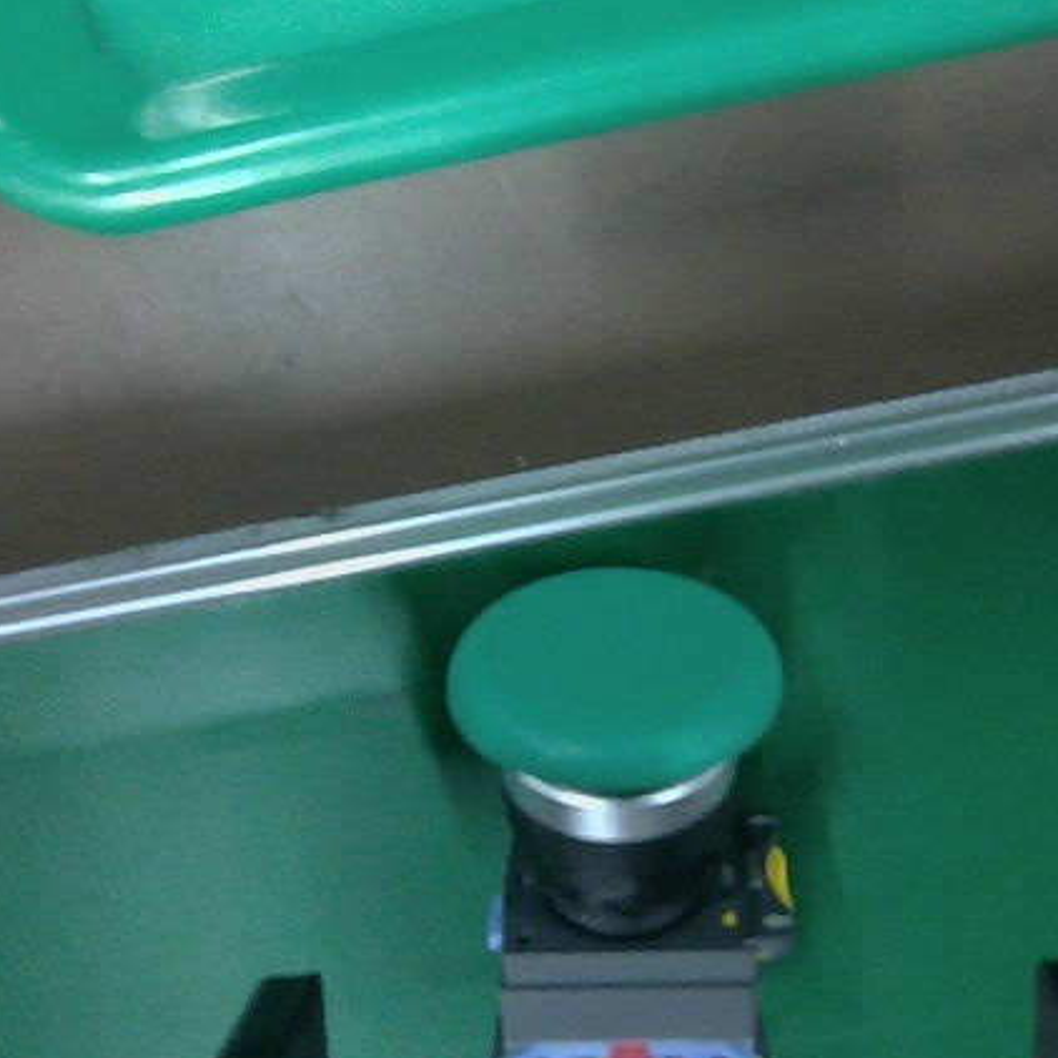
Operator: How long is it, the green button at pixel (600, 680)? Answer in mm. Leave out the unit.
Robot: 41
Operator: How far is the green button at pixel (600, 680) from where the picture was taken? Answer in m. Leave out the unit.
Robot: 0.143
